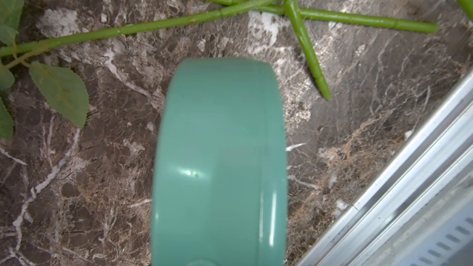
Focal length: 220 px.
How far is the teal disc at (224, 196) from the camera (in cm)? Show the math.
Physical size ≈ 3.7 cm
Opposite edges: (152, 195), (287, 197)
Apparent size = √((287 - 152)² + (197 - 195)²) = 135 px
Depth = focal length · physical size / apparent size = 220 · 3.7 / 135 = 6.0 cm
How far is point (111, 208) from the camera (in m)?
0.213
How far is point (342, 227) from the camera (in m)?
0.213
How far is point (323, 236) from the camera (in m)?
0.218
